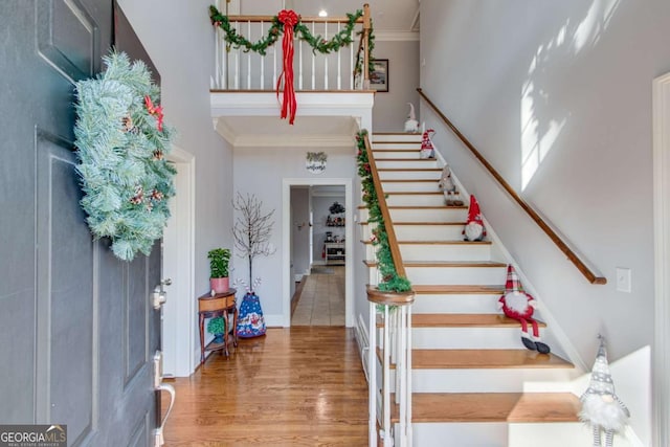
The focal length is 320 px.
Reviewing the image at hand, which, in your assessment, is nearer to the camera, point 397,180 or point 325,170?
point 397,180

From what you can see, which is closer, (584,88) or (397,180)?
(584,88)

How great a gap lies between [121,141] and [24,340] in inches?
15.7

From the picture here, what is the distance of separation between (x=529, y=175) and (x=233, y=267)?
145 inches

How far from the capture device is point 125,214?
29.0 inches

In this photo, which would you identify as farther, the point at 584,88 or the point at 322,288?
the point at 322,288

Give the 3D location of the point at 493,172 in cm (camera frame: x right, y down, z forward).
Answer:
(146, -47, 292)

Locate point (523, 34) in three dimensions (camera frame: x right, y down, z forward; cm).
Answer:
(155, -155, 259)

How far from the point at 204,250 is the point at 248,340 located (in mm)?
1354

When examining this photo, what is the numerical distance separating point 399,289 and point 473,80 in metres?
2.95

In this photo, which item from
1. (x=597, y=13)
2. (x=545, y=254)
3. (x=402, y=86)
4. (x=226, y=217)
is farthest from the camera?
(x=402, y=86)

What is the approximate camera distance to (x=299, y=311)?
17.8 feet

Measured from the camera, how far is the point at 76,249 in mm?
668

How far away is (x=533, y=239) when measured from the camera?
247cm

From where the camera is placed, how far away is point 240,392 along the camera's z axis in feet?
9.06

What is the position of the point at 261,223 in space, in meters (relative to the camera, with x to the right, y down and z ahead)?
(-1.07, 0.00, 4.61)

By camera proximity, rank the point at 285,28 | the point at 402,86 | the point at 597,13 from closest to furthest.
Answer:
the point at 597,13 → the point at 285,28 → the point at 402,86

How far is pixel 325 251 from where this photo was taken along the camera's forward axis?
11.6 m

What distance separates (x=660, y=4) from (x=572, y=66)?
564 millimetres

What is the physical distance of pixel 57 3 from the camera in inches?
23.4

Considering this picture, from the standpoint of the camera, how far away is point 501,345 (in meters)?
2.30

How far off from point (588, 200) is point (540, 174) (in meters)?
0.50

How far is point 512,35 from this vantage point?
276cm
